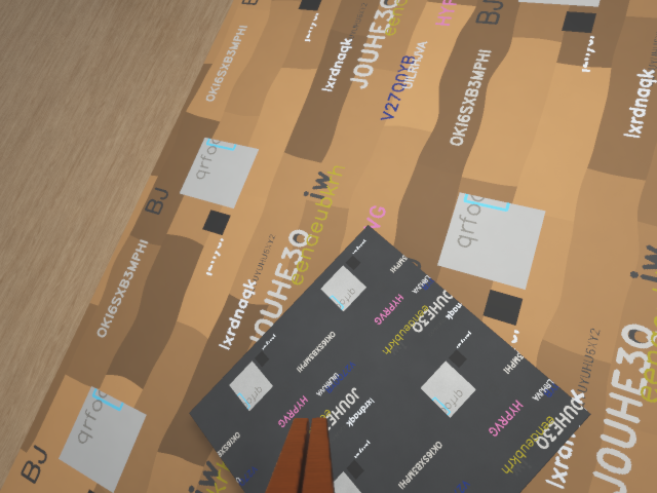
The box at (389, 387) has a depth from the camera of 32.8cm.
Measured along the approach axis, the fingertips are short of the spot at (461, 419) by 15.7cm.
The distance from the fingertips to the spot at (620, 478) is 28.2cm.
